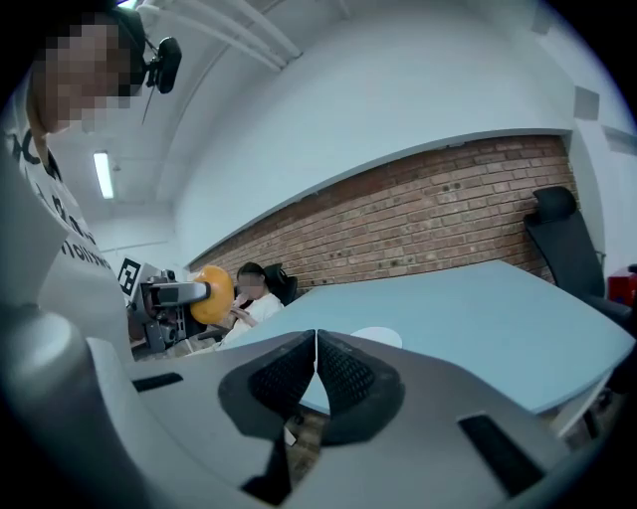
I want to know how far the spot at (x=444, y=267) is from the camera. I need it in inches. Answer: 27.7
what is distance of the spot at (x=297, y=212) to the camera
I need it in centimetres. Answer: 114.1
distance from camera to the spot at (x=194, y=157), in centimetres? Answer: 178.7
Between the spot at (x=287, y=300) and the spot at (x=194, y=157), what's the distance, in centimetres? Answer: 275.2
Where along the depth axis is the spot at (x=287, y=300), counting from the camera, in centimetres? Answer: 98.3
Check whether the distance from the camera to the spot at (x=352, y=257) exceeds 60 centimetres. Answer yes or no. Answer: yes
